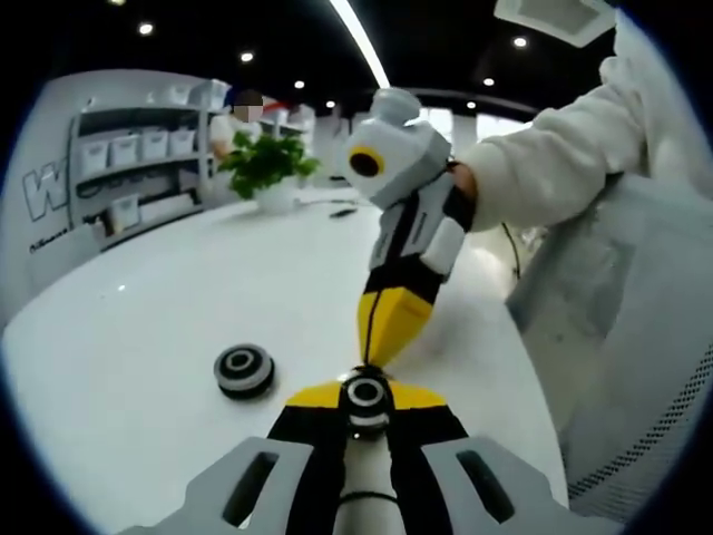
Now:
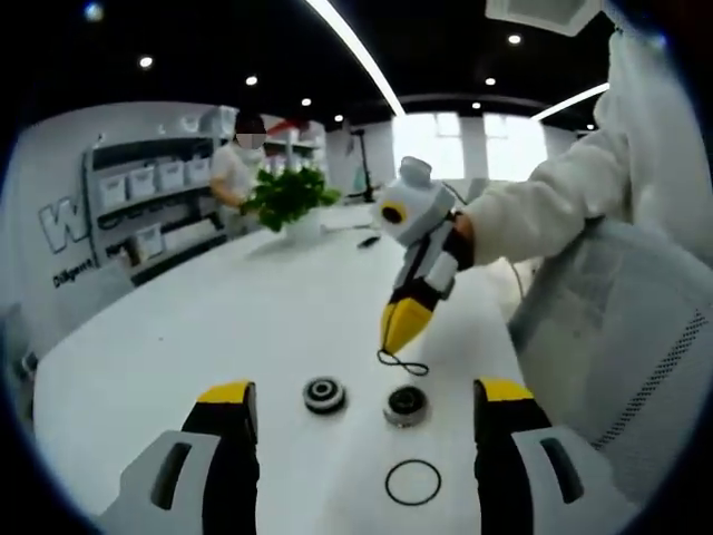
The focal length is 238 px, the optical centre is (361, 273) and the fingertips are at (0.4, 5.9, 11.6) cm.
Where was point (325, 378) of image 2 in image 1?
[247, 346]
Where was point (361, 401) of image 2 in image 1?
[299, 388]
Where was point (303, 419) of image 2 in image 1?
[214, 404]
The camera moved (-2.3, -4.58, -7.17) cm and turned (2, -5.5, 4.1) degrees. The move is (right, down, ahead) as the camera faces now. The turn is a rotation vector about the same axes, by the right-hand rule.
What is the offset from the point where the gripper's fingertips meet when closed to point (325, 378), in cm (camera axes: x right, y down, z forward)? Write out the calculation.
In image 1: (247, 346)
Lens distortion: too large to triangulate
Depth ≈ 22.7 cm
Right of the camera ≈ -3.8 cm
Down from the camera ≈ 10.8 cm
From the fingertips = (right, down, depth) - fingertips = (-3.8, 10.8, 22.7) - (0.4, 5.9, 11.6) = (-4.2, 4.9, 11.1) cm
Would closing now pinch that exact spot? no
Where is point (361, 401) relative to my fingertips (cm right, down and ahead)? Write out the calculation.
In image 1: (299, 388)
Lens distortion: too large to triangulate
Depth ≈ 21.7 cm
Right of the camera ≈ 0.0 cm
Down from the camera ≈ 13.0 cm
From the fingertips = (right, down, depth) - fingertips = (0.0, 13.0, 21.7) - (0.4, 5.9, 11.6) = (-0.4, 7.1, 10.1) cm
Would closing now pinch that exact spot? no
